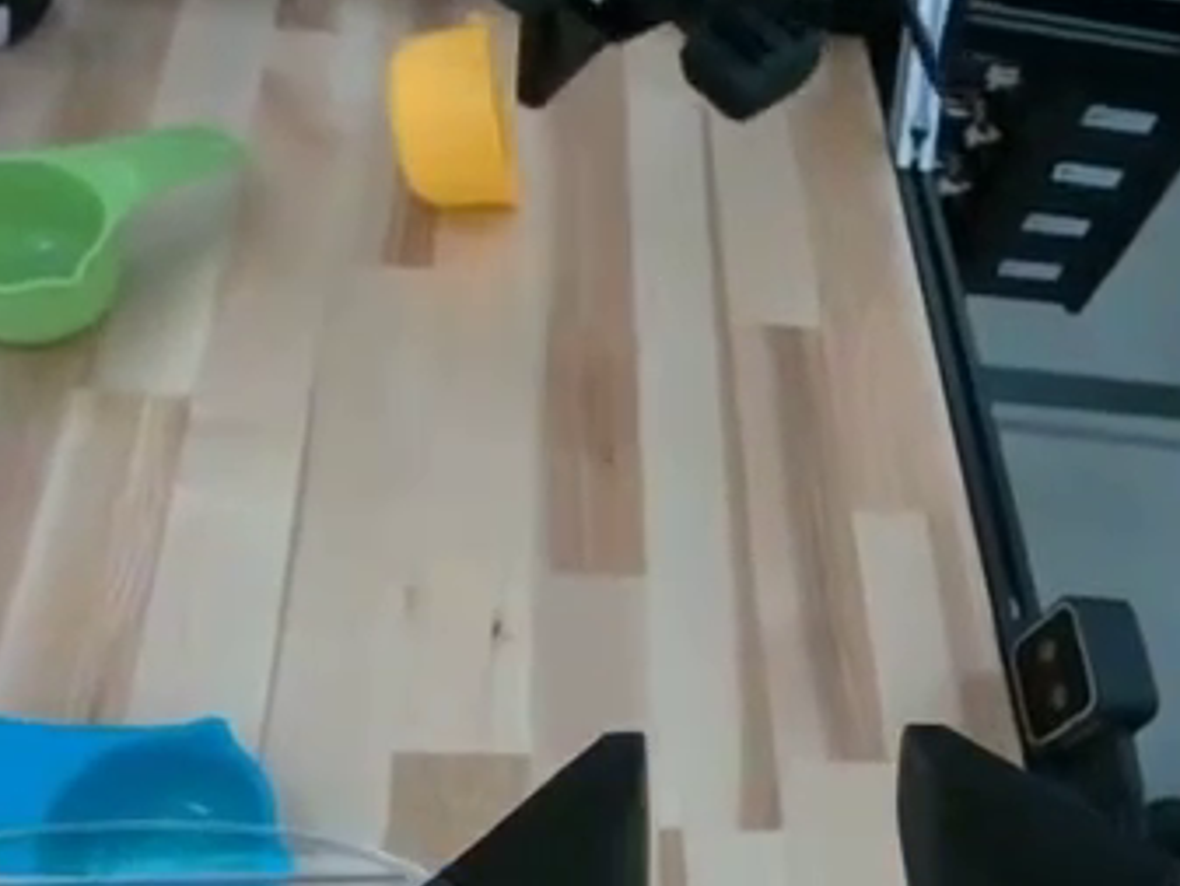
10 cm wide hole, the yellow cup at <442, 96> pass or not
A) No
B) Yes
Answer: B)
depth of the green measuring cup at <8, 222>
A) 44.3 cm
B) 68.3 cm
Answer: A)
